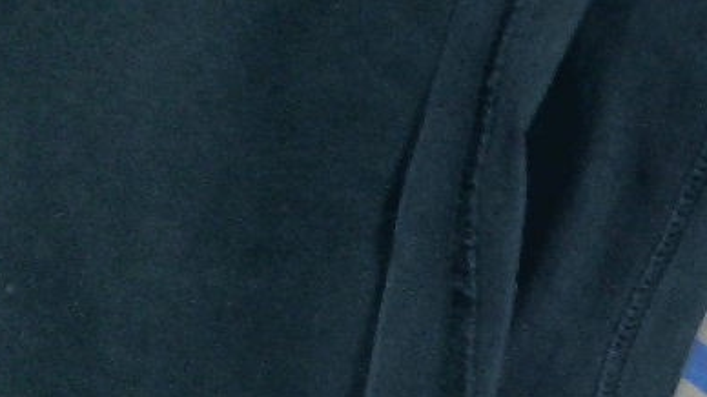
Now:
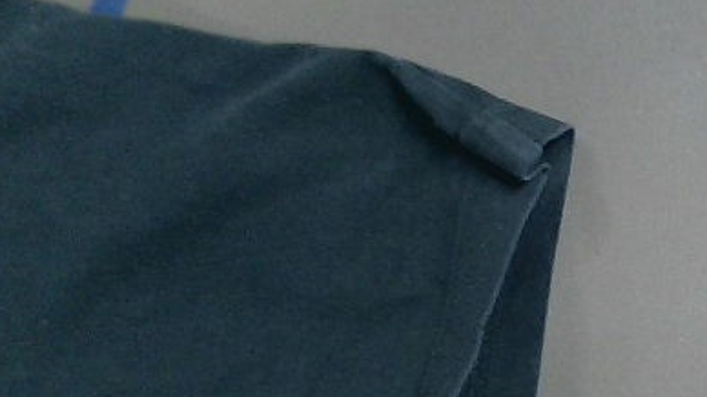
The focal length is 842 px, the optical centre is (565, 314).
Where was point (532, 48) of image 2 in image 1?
out of view
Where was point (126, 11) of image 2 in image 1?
out of view
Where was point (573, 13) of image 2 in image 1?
out of view
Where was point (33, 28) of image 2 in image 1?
out of view
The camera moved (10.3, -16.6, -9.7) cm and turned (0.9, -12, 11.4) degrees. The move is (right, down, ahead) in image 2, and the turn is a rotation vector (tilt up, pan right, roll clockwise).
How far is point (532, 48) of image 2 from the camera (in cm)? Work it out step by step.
Match in image 1: out of view, so can't triangulate
Estimated depth ≈ 27.5 cm
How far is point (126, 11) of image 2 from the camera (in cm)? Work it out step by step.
Match in image 1: out of view, so can't triangulate
Estimated depth ≈ 28.1 cm
